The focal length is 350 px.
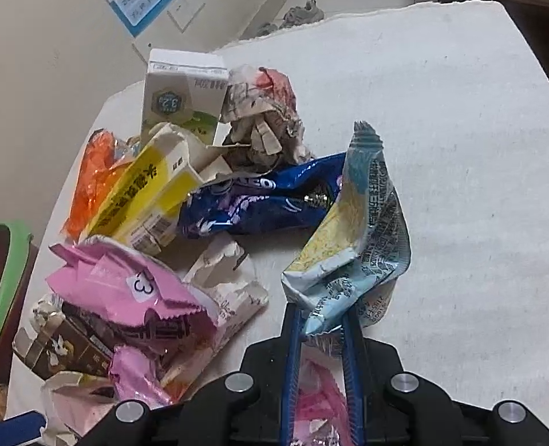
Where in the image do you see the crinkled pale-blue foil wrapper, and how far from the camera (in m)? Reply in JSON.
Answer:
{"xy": [352, 238], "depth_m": 0.113}

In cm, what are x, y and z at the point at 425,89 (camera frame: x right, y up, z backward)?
(11.7, 10.8, -24.7)

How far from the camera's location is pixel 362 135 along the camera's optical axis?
0.10m

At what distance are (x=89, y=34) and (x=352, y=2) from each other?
101.7 cm

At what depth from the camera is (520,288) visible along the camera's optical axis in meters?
0.15

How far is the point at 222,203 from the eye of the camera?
19.8cm

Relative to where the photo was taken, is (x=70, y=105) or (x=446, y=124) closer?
(x=446, y=124)

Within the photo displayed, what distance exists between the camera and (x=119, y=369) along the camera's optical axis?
0.17m

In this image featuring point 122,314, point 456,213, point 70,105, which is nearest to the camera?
point 122,314

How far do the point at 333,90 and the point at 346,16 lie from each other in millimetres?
124

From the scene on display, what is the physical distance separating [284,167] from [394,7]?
123.3cm

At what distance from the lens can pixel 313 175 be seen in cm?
21.0

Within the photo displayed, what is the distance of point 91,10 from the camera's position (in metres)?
0.66

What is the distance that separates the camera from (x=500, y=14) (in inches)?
10.11

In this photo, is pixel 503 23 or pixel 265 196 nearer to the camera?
pixel 265 196

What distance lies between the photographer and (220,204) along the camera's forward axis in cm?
19.7

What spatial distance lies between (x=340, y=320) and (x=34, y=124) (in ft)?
2.53

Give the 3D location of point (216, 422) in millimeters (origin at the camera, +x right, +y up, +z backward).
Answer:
(-13, -41, -65)
